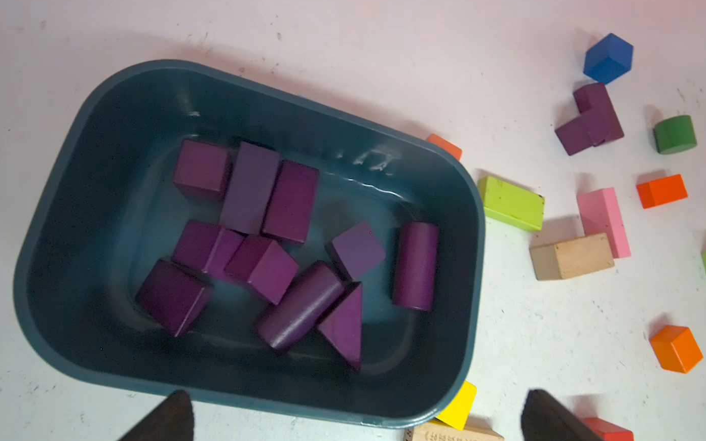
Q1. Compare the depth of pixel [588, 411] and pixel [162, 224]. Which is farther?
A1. Pixel [588, 411]

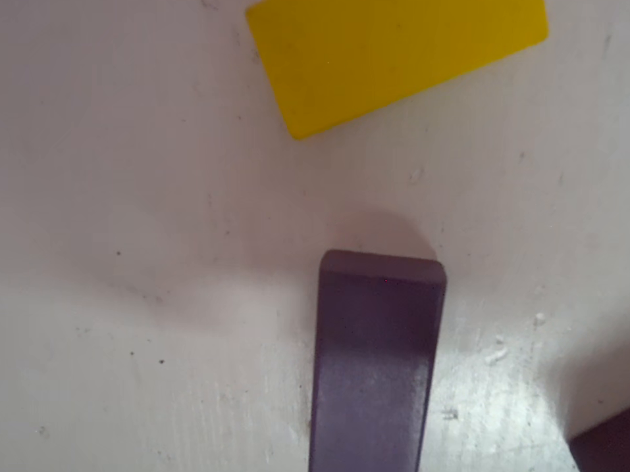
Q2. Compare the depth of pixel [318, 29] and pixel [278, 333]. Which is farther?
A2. Pixel [278, 333]

